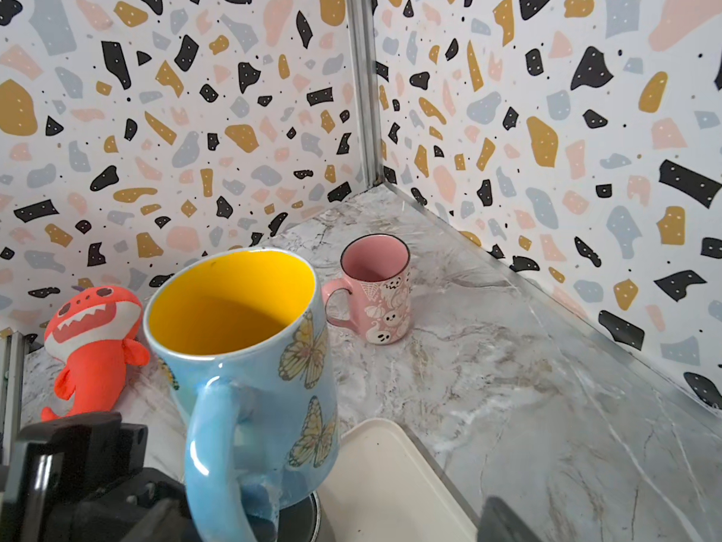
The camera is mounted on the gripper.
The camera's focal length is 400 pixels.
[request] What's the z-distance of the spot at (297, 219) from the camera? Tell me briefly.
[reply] Around 85.6 cm.
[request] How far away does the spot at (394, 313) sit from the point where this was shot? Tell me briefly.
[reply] Maybe 51.5 cm.
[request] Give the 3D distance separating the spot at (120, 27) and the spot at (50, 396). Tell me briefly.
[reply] Best guess: 50.0 cm.
